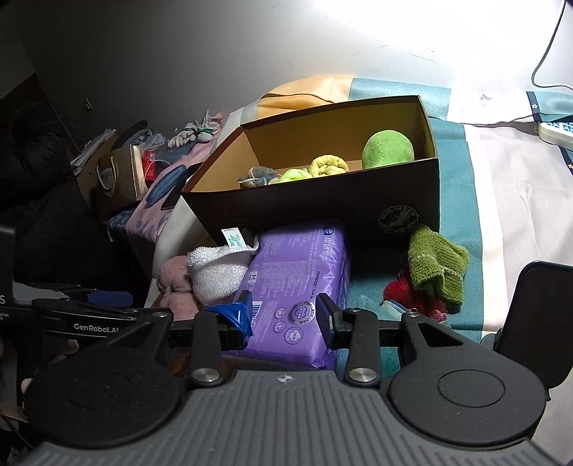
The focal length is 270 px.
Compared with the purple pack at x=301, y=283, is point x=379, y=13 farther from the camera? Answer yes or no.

yes

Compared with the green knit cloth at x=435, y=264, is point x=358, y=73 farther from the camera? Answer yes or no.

yes

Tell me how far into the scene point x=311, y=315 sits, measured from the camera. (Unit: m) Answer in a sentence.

Point x=311, y=315 is at a depth of 0.200 meters.

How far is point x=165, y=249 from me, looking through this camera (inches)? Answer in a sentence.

From where the picture was taken, point x=165, y=249 is about 19.0 inches away.

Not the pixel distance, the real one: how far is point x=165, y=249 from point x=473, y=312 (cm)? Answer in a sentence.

The actual distance between point x=165, y=249 and point x=473, y=312 is close to 50.3 centimeters.

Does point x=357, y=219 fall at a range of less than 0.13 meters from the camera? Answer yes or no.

no

